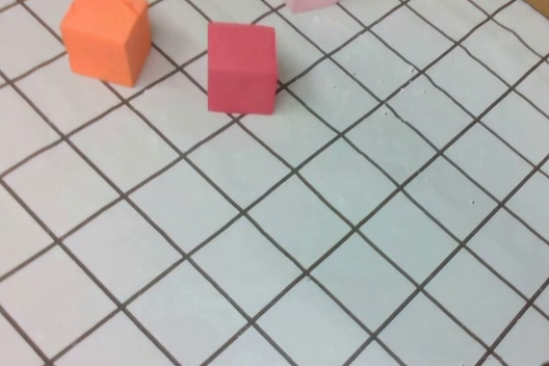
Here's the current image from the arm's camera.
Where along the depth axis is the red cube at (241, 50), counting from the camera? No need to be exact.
About 351mm
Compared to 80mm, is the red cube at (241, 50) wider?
No
